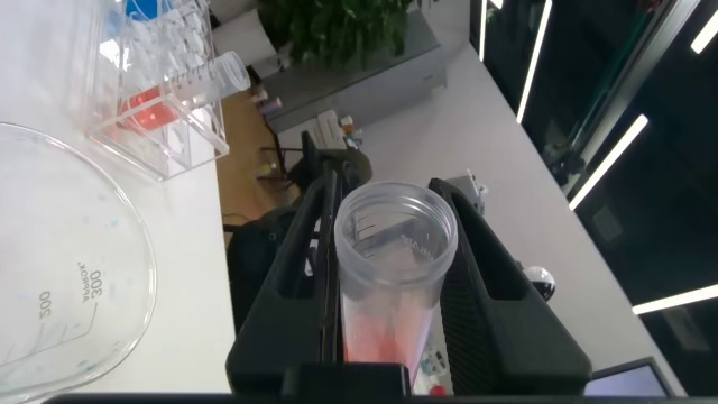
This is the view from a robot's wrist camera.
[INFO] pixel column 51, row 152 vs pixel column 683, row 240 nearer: pixel column 51, row 152
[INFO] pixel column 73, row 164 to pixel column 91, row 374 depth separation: 0.04 m
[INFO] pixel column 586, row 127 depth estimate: 3.85 m
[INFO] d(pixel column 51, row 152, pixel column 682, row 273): 4.94 m
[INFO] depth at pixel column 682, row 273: 3.64 m
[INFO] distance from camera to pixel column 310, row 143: 2.78 m
